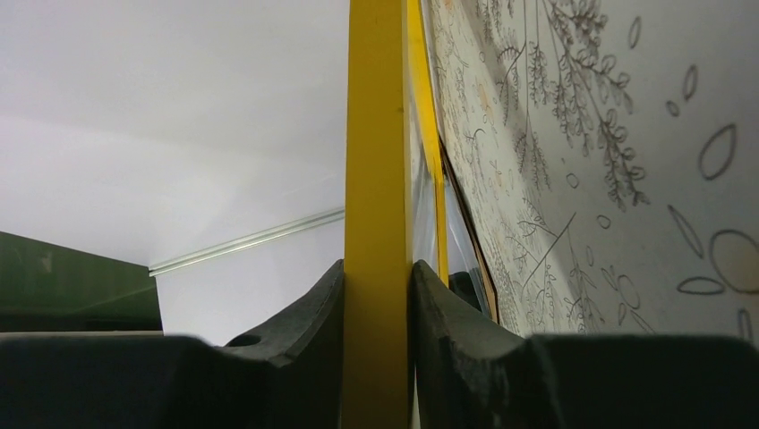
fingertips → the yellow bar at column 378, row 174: 1.7 in.
